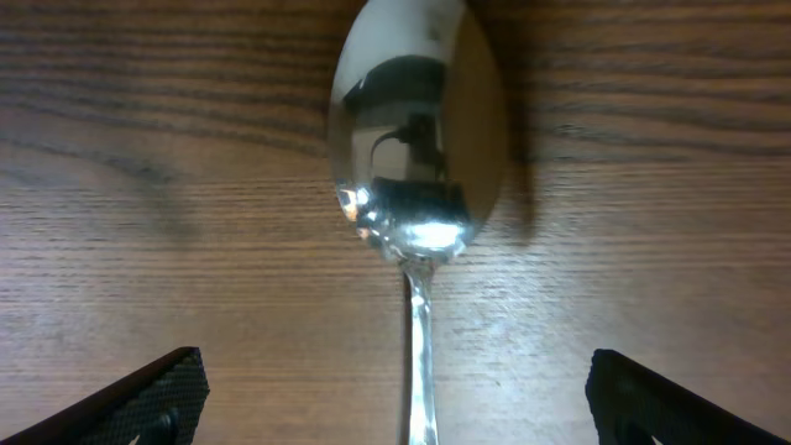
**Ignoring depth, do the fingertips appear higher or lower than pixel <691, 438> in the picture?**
higher

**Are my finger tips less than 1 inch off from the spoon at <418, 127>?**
no

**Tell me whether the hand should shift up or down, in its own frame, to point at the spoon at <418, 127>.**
up

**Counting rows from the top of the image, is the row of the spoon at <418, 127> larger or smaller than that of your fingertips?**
smaller

